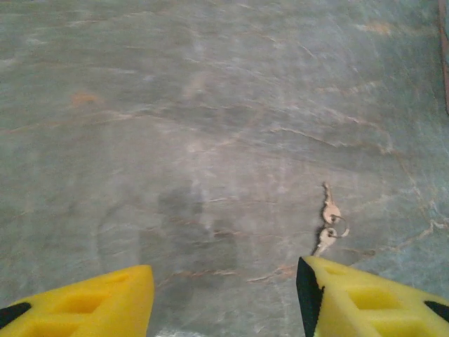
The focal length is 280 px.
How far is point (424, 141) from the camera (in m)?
0.219
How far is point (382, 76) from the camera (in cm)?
22.1
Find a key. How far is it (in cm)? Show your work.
Location: (327, 234)
Edges: (322, 253), (331, 227)
Size in pixels = √((331 - 322)² + (253 - 227)²) = 28 px
True size ≈ 1.9 cm
Distance = focal length · true size / size in pixels = 280 · 1.9 / 28 = 19.0 cm
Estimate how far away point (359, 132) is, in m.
0.211
